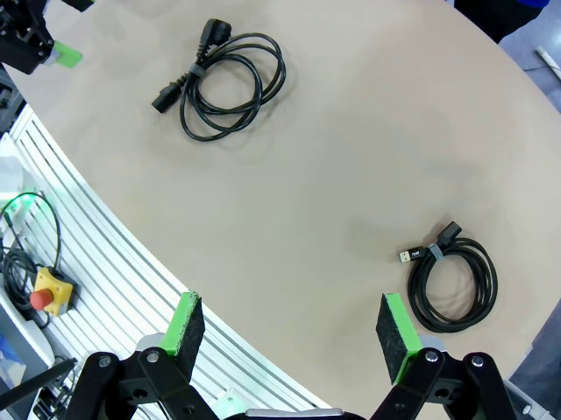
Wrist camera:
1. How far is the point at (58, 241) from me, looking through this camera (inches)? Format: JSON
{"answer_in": 22.2}
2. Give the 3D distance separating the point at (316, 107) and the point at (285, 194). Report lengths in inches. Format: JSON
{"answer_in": 4.8}
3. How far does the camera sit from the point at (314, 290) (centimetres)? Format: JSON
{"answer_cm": 38.7}
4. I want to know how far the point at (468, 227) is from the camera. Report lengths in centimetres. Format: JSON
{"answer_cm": 37.5}
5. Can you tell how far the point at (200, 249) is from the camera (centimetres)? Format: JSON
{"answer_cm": 39.7}
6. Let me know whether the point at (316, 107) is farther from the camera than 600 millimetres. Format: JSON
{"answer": false}
